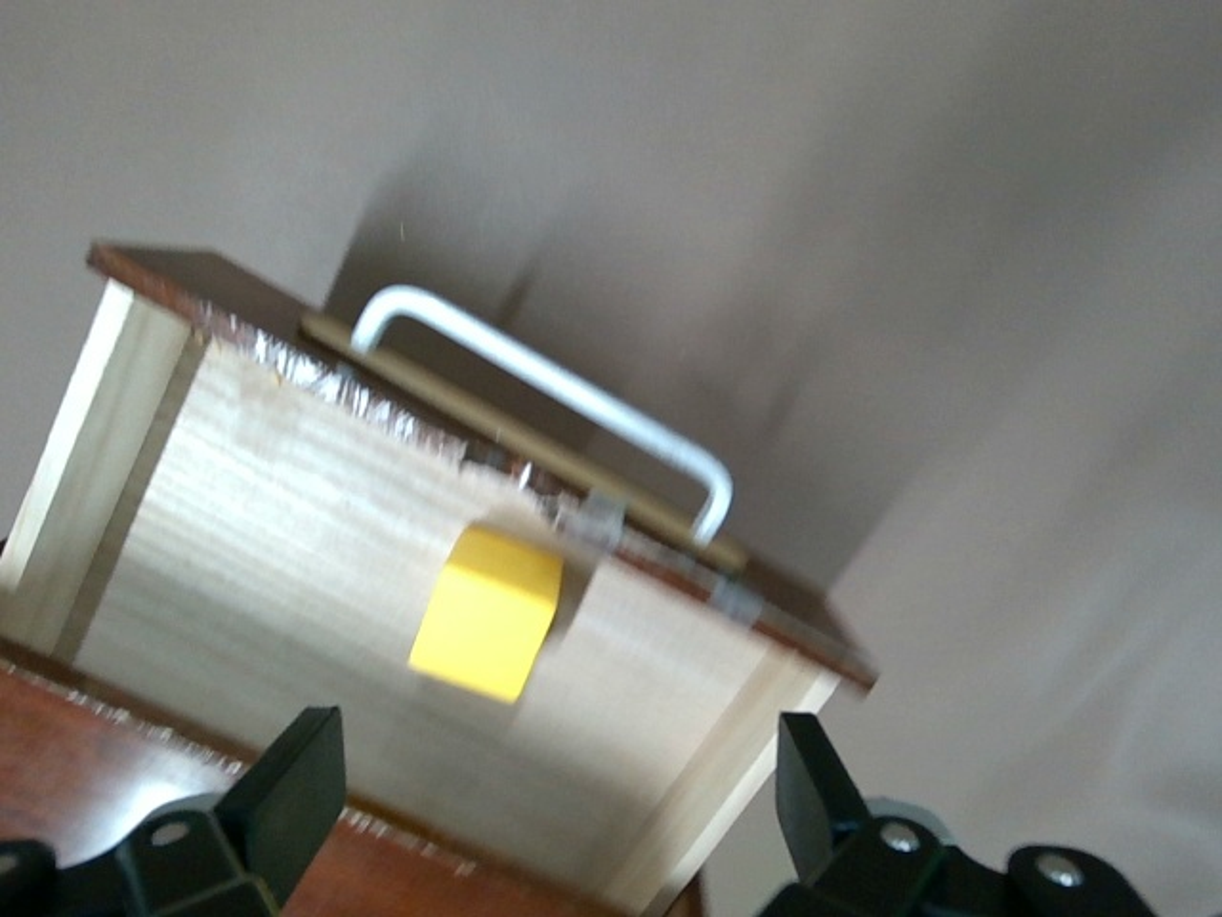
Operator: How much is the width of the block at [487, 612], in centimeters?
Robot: ~4.9 centimeters
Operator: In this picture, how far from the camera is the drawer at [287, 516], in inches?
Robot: ~13.5 inches
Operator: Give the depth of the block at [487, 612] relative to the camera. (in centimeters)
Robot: ~30.3 centimeters
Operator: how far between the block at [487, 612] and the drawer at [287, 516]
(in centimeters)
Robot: ~11.4 centimeters
